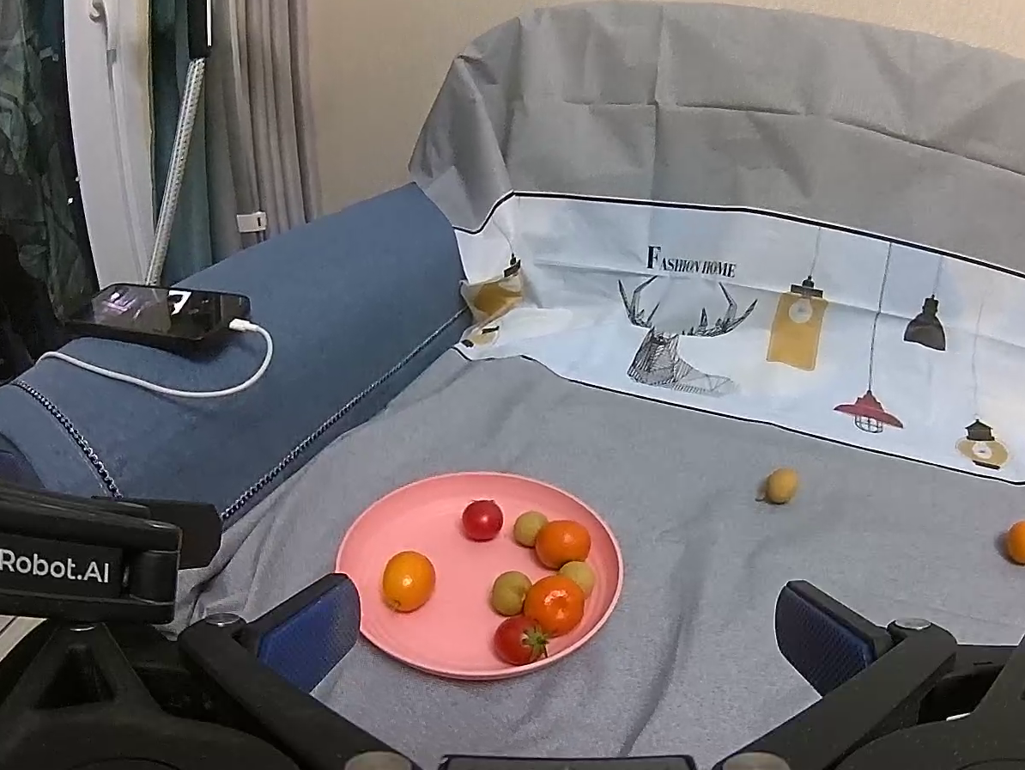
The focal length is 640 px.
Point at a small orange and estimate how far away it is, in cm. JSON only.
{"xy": [410, 578], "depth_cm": 40.2}
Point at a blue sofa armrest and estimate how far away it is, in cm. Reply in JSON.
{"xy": [358, 291], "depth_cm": 57.3}
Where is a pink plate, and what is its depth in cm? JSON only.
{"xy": [448, 637], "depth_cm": 39.5}
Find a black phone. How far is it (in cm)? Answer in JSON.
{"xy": [172, 319], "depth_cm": 40.9}
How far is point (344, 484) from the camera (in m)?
0.50
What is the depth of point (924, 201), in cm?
64.1
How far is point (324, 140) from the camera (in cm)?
107.0
